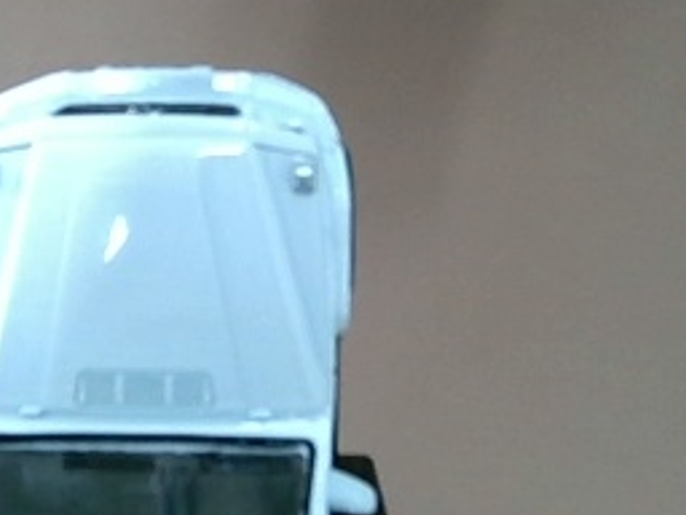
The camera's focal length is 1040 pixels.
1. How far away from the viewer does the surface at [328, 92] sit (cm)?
38 centimetres
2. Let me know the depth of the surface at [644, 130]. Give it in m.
0.40 metres
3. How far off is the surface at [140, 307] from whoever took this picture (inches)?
5 inches
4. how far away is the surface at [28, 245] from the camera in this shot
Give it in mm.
122 millimetres
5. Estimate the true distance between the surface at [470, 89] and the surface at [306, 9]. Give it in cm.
7 centimetres
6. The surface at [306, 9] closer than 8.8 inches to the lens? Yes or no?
no
